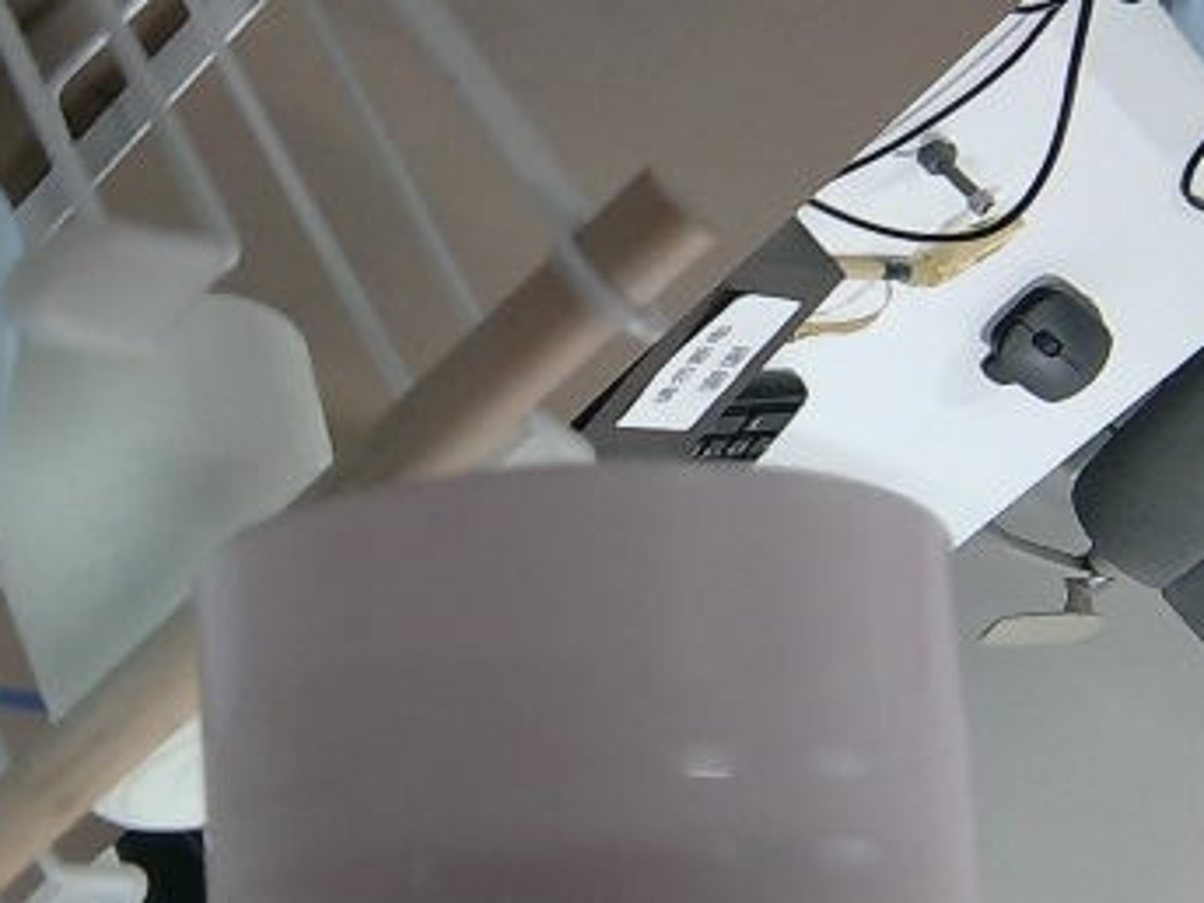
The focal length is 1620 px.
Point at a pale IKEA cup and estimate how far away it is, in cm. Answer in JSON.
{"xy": [589, 852], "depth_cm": 11.6}
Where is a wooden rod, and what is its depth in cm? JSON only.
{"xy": [544, 334], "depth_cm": 21.1}
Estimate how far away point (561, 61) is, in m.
0.44
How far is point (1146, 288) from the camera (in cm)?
101.1
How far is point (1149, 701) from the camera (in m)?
2.28
